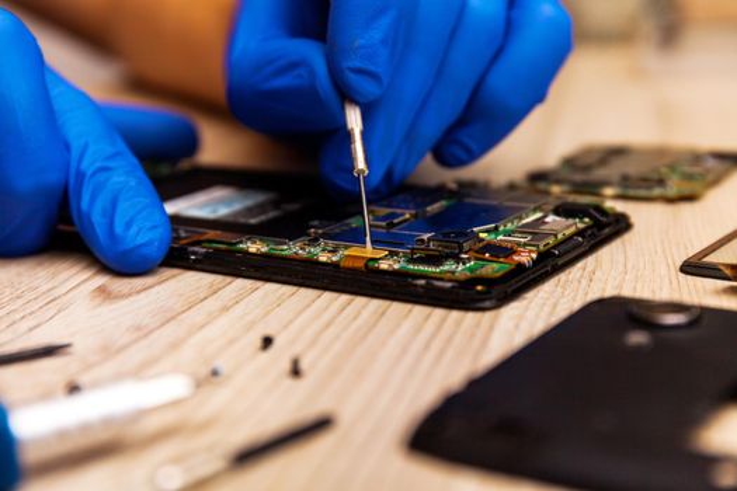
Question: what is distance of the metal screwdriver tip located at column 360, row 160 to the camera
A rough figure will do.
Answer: About 38 cm.

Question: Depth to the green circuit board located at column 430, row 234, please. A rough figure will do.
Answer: Somewhere near 36 cm.

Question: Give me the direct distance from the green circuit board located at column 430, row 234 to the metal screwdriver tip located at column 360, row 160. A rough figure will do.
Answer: It's about 4 cm.

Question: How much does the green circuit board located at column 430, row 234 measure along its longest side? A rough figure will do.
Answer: close to 10 cm

